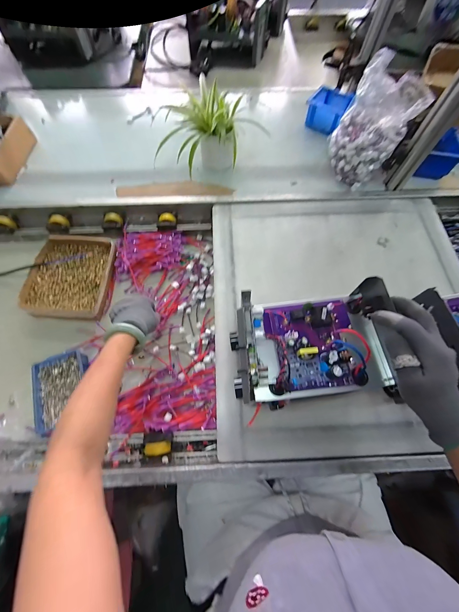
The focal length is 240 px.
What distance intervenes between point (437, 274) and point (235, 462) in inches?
23.93

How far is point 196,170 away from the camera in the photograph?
0.706 m

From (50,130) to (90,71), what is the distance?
0.344 metres

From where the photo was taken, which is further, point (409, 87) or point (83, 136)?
point (83, 136)

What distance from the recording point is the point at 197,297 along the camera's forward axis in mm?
623

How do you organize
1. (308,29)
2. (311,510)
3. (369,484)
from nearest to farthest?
(311,510), (369,484), (308,29)

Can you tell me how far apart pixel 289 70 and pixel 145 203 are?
2.820ft

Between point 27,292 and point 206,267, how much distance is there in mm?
441

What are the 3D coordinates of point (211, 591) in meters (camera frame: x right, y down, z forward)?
(-0.029, 0.461, 0.394)

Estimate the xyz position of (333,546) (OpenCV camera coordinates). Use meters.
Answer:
(0.100, 0.230, 0.234)

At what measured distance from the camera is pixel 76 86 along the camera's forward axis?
3.007ft

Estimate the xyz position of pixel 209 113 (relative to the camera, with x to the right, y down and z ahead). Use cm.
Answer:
(-5.2, -48.6, 61.5)

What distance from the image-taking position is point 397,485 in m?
0.739

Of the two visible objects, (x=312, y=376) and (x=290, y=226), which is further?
(x=290, y=226)

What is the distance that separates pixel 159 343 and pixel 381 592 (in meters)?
0.505

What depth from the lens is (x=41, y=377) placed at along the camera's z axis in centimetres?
51.6

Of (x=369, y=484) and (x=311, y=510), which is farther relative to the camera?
(x=369, y=484)

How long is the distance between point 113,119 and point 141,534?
4.889ft

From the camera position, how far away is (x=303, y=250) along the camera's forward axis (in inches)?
24.26

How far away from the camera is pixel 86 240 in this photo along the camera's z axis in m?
0.656

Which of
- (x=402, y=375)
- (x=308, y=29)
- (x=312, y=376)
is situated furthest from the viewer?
(x=308, y=29)

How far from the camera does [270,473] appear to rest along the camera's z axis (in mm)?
418

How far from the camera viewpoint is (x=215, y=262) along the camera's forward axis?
59.7 centimetres
